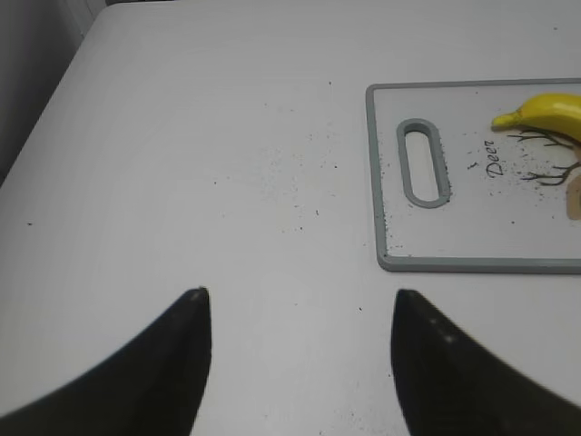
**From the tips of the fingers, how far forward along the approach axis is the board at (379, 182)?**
30.1 centimeters

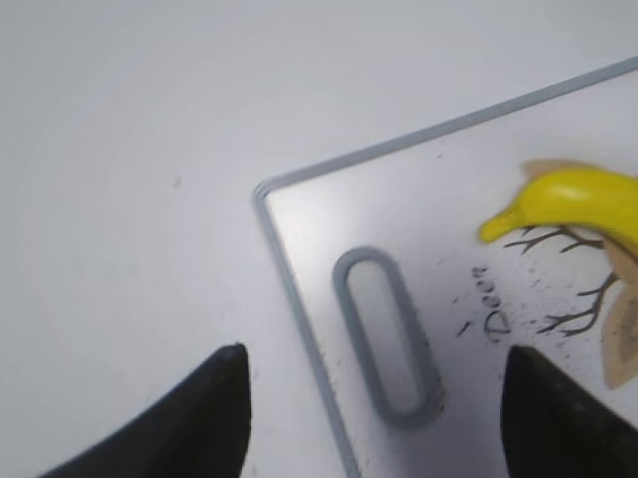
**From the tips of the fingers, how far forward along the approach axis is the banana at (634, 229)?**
18.4 centimeters

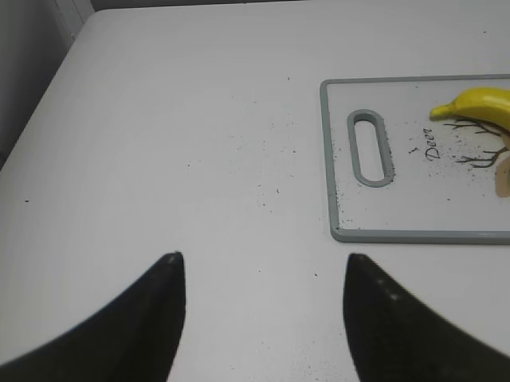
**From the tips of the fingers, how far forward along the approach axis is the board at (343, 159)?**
30.4 centimeters

